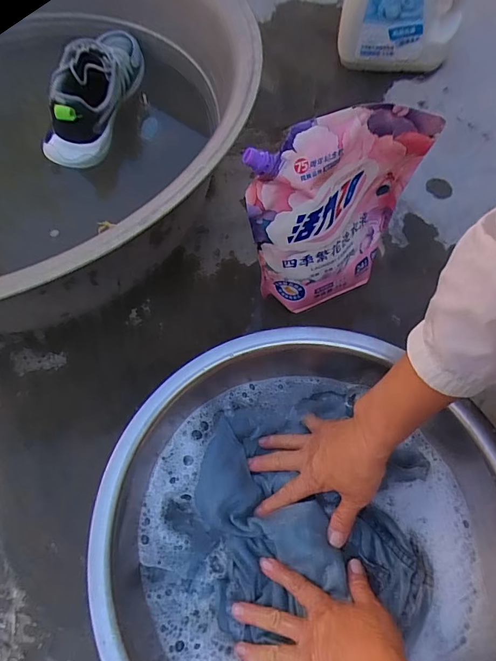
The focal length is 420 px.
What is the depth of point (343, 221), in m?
0.487
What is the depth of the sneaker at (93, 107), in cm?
67.7
